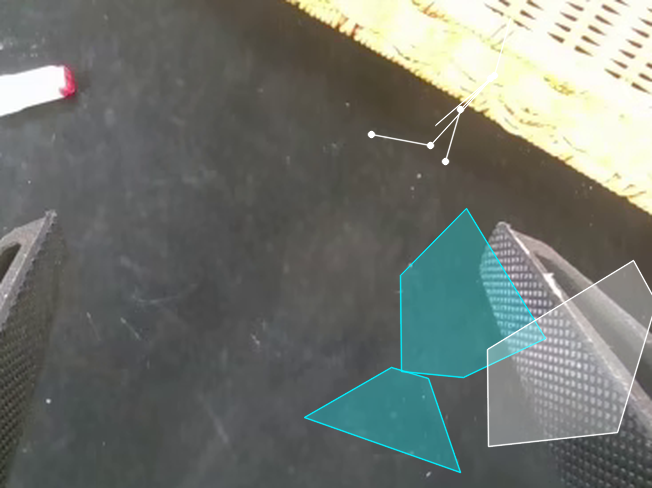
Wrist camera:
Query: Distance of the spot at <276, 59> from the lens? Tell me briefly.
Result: That's 27.5 centimeters.
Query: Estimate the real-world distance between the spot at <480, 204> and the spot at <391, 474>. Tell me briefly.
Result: 12.5 centimeters
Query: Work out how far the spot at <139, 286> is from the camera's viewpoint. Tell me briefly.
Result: 26.4 centimeters, roughly.
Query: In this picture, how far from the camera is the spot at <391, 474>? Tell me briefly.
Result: Maybe 25.6 centimeters.
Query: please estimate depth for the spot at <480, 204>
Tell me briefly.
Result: Roughly 26.9 centimeters from the viewpoint.
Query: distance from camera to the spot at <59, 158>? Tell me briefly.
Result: About 27.0 centimeters.
